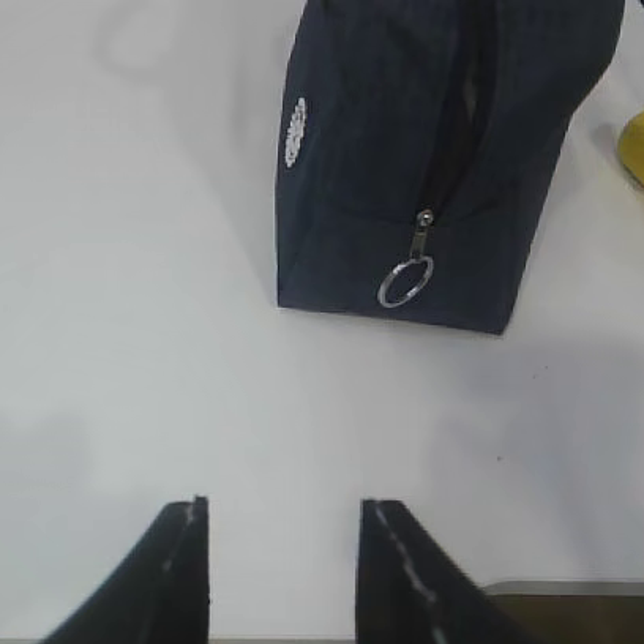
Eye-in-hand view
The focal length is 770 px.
| the lunch bag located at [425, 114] distance to camera | 24 centimeters. |
| the lunch bag side relative to gripper (left/right) | Right. |
